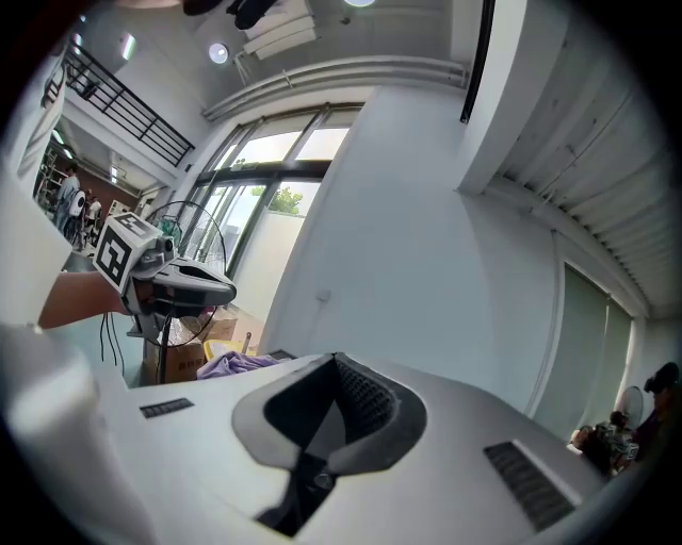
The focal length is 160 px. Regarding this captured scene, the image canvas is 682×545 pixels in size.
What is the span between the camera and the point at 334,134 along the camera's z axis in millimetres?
1826

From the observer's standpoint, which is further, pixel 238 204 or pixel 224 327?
pixel 238 204

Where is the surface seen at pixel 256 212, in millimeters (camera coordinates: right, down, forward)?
(-1033, -761, 1794)

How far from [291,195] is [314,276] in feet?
3.956

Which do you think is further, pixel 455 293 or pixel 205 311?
pixel 455 293

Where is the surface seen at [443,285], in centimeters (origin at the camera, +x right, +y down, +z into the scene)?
(67.5, 7.9, 93.7)

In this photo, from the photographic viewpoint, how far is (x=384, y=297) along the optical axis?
1013 millimetres

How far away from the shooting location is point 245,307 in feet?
5.230

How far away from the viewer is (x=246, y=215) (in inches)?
72.85

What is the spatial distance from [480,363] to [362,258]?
3.550ft

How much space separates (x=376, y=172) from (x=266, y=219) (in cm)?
132.4

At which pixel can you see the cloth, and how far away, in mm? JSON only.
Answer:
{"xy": [241, 364], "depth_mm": 472}

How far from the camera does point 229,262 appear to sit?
1.738m

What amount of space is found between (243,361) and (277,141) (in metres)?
3.001

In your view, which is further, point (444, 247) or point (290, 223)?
point (290, 223)

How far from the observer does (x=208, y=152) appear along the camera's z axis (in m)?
2.382

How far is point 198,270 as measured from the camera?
20.8cm

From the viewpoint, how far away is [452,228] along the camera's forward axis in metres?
0.989
